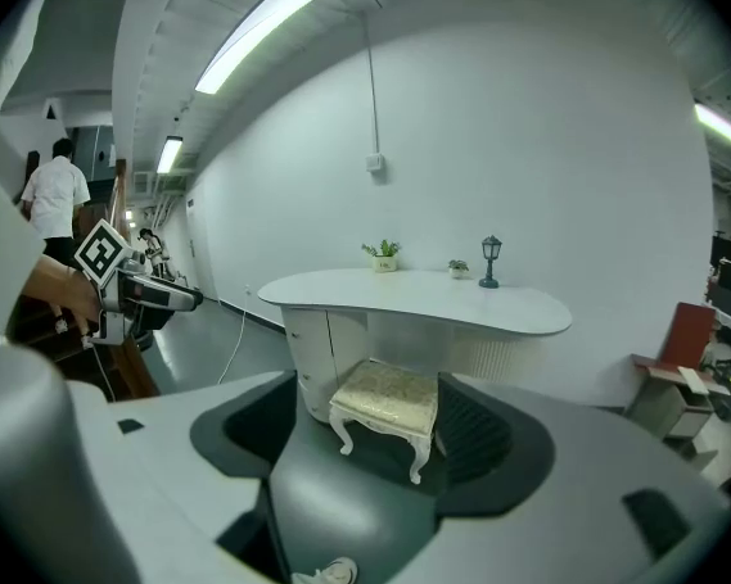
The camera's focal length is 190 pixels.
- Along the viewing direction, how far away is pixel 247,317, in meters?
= 2.39
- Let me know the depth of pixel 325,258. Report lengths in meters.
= 1.35
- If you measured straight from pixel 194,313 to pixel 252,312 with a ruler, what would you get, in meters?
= 1.44
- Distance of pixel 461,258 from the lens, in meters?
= 0.90
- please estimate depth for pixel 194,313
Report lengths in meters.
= 2.60
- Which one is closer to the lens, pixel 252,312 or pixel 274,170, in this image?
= pixel 274,170
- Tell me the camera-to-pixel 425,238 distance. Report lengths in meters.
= 0.96
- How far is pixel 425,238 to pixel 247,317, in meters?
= 2.47
